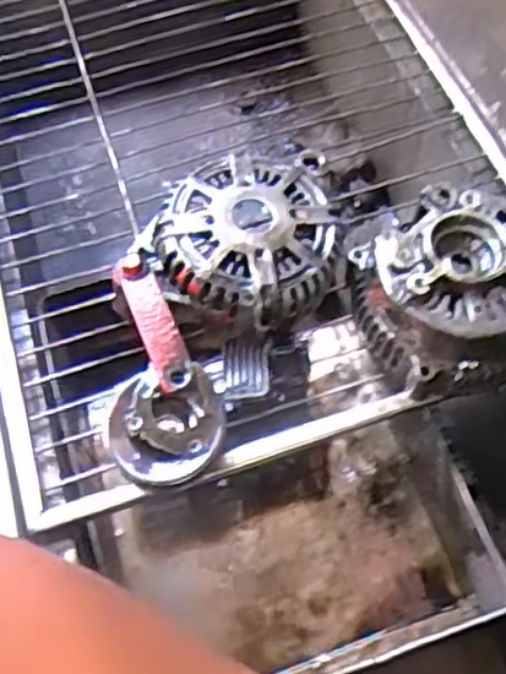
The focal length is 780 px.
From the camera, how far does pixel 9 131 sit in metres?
0.651

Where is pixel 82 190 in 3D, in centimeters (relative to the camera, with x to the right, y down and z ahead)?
(-13.8, -11.9, 61.7)

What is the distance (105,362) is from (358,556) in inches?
10.86

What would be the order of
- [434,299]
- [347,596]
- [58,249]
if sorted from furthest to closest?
[347,596] → [58,249] → [434,299]

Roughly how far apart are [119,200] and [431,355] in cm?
27.2

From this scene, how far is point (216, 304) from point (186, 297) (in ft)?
0.074

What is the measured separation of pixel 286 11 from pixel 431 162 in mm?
207

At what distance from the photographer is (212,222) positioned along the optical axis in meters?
0.532

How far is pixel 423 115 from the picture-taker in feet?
2.204

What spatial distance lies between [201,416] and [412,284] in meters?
0.158

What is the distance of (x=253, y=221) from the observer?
537 mm

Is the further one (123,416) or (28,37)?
(28,37)

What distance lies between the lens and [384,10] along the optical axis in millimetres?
709

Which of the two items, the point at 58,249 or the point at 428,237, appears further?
the point at 58,249

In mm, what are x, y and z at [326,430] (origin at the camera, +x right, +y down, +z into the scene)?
(49, 61, 536)

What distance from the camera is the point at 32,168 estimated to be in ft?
2.086

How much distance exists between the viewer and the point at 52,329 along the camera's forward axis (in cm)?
57.6

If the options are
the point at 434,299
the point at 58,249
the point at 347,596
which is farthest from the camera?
the point at 347,596

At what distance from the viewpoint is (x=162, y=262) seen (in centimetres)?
54.1

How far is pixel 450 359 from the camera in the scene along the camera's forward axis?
1.689ft

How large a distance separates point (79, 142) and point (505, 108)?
361 millimetres

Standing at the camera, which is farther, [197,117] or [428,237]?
[197,117]

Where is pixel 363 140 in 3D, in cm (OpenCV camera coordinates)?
(9.7, -17.3, 66.8)
